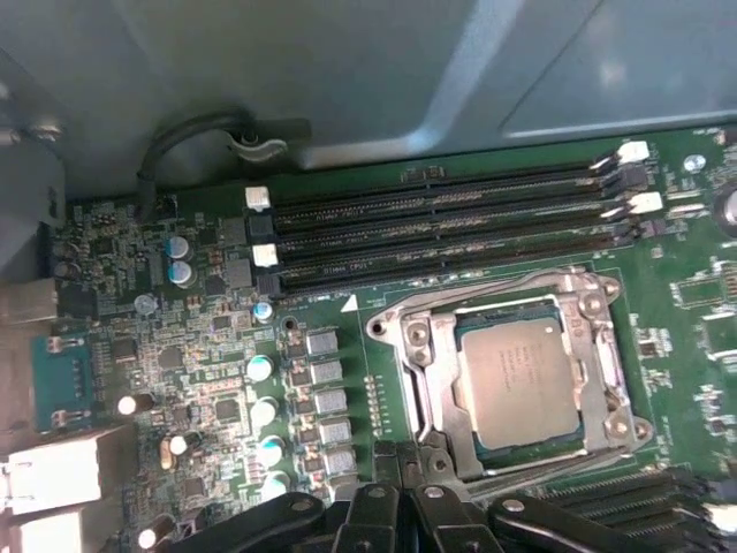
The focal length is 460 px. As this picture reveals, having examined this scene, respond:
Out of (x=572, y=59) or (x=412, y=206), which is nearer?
(x=572, y=59)

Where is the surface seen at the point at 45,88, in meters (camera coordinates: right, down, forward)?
(-0.075, -0.045, 0.105)

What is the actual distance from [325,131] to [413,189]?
1.61 inches

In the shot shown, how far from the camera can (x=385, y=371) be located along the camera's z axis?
0.17m

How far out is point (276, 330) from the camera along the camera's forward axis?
0.547ft

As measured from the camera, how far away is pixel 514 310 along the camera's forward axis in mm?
172

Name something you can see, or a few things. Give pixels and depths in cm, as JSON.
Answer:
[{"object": "cpu cover", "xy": [504, 295], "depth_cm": 17.4}]

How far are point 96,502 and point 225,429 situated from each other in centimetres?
4.3

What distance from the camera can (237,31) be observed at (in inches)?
4.06

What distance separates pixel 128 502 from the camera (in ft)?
0.51

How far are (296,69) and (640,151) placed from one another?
0.435 ft

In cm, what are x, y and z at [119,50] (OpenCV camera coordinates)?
(-5.5, -5.1, 10.0)

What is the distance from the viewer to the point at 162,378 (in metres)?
0.16

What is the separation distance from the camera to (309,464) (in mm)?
161

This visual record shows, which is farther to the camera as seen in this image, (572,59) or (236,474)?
(236,474)

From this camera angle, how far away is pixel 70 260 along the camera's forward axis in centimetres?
16.1

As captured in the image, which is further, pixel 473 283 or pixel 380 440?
pixel 473 283

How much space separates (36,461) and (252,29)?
12.9 cm
